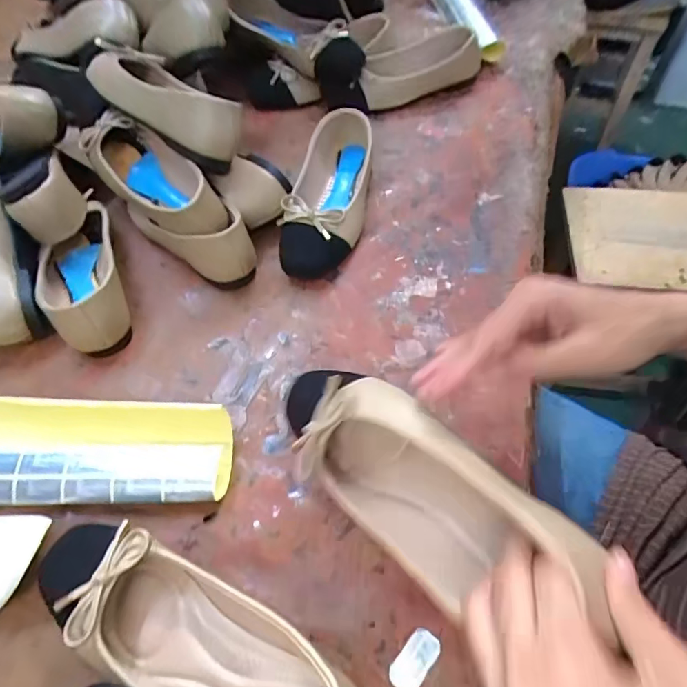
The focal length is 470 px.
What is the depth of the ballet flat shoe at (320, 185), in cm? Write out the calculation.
Opposite edges: (336, 109), (311, 280)
True size across the view ≈ 20.1 cm
Apparent size = √((336 − 311)² + (280 − 109)²) = 173 px
Depth = focal length × true size / apparent size = 470 × 20.1 / 173 = 54.6 cm
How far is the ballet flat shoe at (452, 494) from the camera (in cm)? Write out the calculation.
Opposite edges: (287, 393), (620, 650)
True size across the view ≈ 25.9 cm
Apparent size = √((620 − 287)² + (650 − 393)²) = 421 px
Depth = focal length × true size / apparent size = 470 × 25.9 / 421 = 28.9 cm
